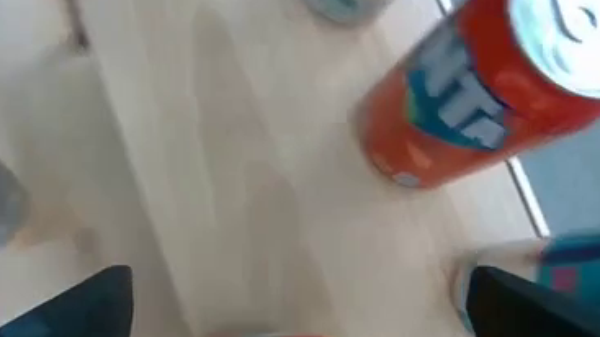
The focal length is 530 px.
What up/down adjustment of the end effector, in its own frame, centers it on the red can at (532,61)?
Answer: Up by 3.9 cm
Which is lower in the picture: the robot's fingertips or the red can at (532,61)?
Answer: The robot's fingertips
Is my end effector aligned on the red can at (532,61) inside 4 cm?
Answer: Nope
